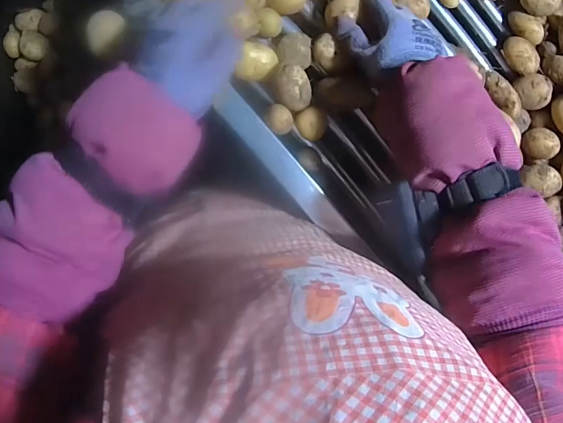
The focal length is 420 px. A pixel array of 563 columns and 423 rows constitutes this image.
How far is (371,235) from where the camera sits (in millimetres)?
402

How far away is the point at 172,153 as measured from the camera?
282mm

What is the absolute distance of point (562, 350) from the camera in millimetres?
208

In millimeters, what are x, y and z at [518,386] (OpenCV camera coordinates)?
(141, 103, 204)

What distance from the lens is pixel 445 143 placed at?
0.949 ft

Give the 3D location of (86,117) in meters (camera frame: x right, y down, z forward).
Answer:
(-0.127, -0.061, 0.251)

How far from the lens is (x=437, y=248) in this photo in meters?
0.301

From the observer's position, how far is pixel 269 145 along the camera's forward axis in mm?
377

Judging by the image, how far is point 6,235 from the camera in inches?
9.03

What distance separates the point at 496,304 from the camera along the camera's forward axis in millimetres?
253

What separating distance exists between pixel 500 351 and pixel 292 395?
172 millimetres

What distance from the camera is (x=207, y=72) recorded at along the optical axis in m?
0.293

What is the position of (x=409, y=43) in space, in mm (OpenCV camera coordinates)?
(114, -142, 335)
